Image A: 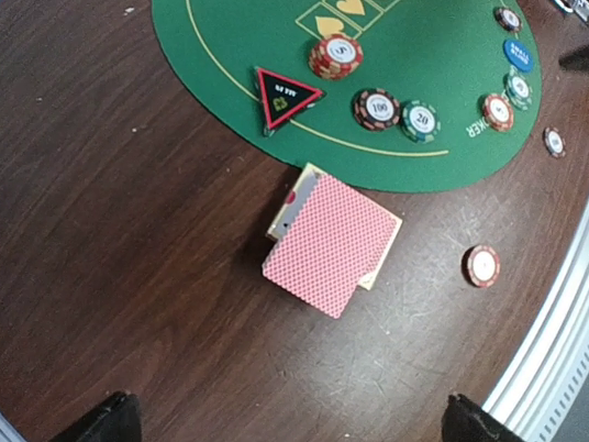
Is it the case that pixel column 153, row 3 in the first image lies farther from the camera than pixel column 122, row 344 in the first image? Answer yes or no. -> Yes.
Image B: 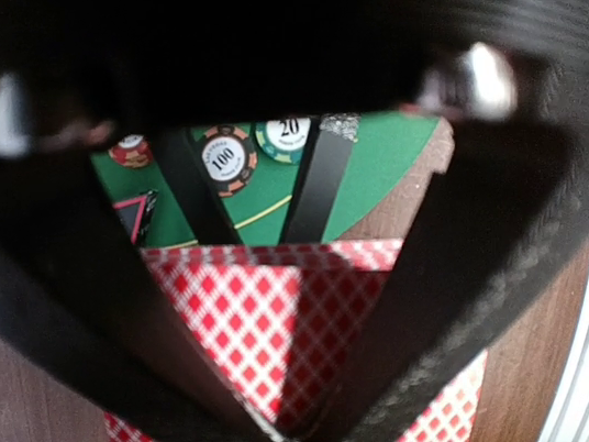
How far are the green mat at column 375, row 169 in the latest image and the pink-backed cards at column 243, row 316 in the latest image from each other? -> 19 cm.
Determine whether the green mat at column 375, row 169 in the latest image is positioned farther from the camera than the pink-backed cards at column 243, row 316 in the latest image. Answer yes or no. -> Yes.
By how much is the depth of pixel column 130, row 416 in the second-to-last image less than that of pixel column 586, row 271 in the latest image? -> 13 cm.
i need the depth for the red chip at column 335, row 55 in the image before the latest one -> 31 cm.
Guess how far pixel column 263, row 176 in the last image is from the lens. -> 22 cm.
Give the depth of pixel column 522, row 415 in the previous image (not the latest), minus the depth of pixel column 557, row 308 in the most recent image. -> 9 cm.
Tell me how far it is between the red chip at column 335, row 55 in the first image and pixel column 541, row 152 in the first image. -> 27 cm.
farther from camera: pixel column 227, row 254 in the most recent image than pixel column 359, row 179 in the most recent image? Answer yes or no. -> No.
